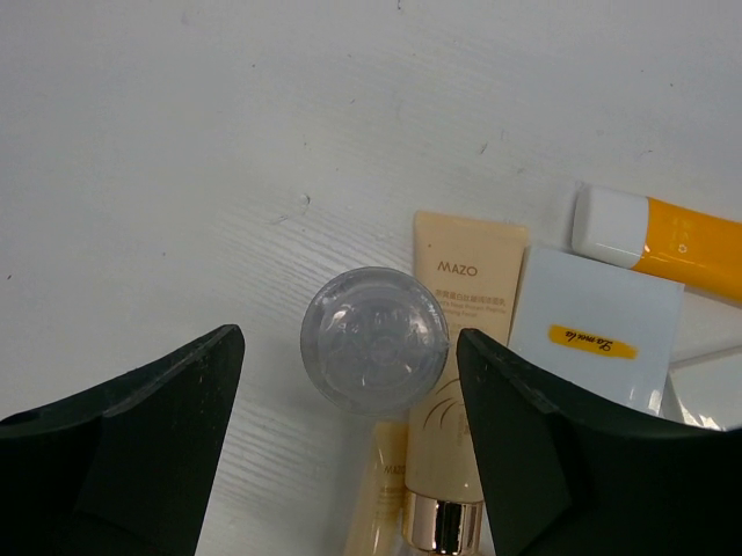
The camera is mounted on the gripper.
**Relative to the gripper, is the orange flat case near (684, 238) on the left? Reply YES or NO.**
NO

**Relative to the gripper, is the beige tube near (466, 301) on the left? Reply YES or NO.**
NO

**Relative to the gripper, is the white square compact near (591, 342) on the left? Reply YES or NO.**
NO

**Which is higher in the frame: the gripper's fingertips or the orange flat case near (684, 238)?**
the orange flat case near (684, 238)

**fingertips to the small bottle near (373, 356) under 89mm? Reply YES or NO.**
YES

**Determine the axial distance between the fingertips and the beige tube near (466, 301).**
3.9cm

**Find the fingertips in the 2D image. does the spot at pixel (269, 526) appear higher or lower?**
lower

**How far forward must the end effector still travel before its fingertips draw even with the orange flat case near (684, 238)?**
6.4cm

